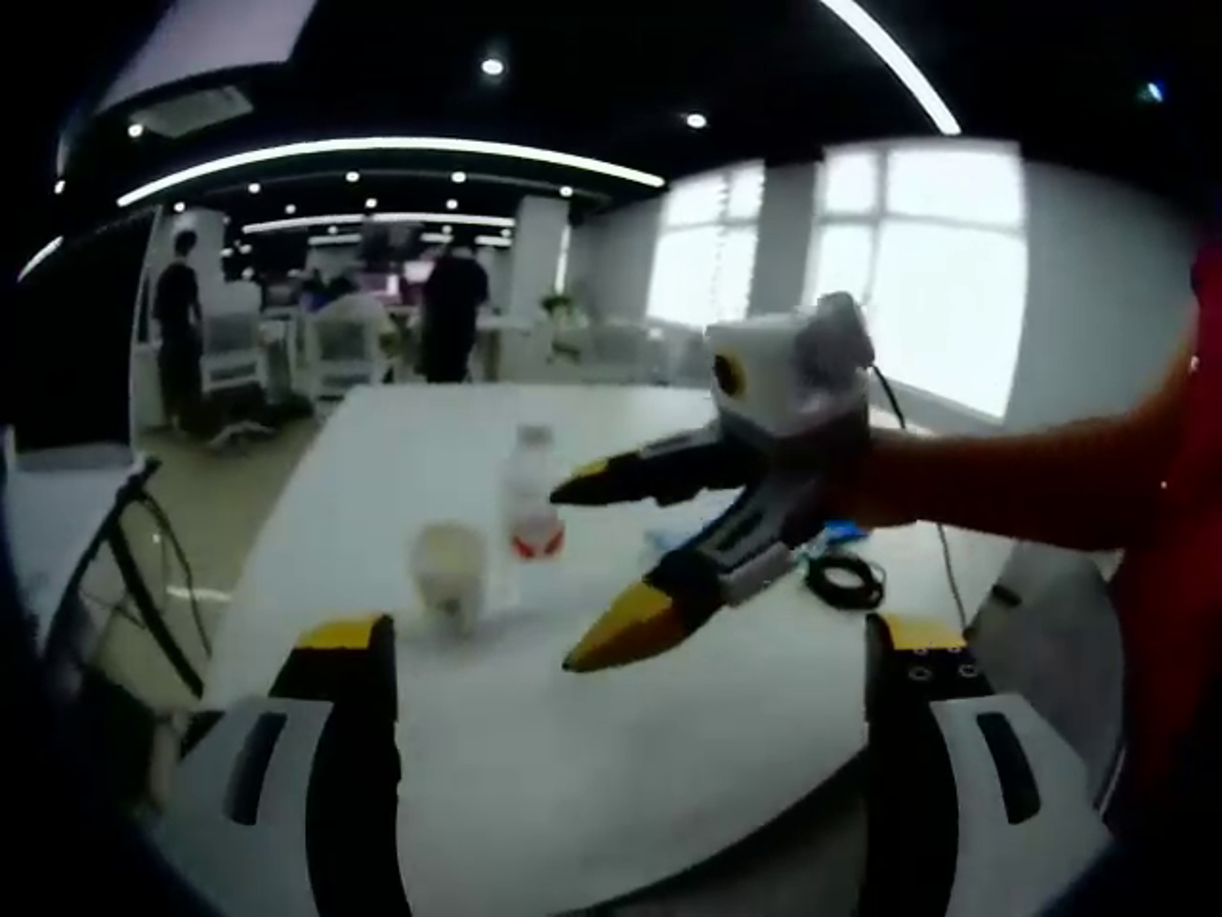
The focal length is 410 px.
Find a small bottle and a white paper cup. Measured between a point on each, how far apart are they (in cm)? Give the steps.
Small bottle: pixel (531, 520), depth ~ 31.4 cm
White paper cup: pixel (451, 549), depth ~ 29.0 cm
Gap across the image ~ 6.5 cm
Depth gap = 31.4 - 29.0 = 2.4 cm
Straight-line distance = sqrt(gap across the image**2 + depth gap**2) = sqrt(6.5**2 + 2.4**2) = 6.9 cm
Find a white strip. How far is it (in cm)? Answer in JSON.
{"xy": [384, 144], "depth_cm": 268.5}
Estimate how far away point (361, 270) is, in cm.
254.0
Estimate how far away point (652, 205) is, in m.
4.659
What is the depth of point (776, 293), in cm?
311.9
